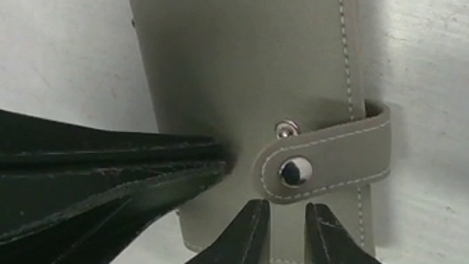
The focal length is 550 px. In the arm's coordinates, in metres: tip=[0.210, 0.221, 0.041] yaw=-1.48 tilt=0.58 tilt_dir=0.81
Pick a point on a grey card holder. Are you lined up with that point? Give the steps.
Grey card holder: pixel (249, 47)
Spot straight below the gripper: (293, 204)
Error right in the picture ≈ -0.024 m
Error up in the picture ≈ 0.036 m
Picture right, in the arm's axes = (cos(yaw), sin(yaw)) = (cos(-1.48), sin(-1.48)) = (0.091, -0.996)
Picture up, in the arm's axes = (-sin(yaw), cos(yaw)) = (0.996, 0.091)
Move = error right × picture right + error up × picture up = -0.024 × (0.091, -0.996) + 0.036 × (0.996, 0.091) = (0.034, 0.027) m
New position = tip + move = (0.210, 0.221) + (0.034, 0.027) = (0.244, 0.248) m
Length of the move = √(0.034² + 0.027²) = 0.043 m
Lined up (within 0.02 m)? 0.043 ≥ 0.02, so no
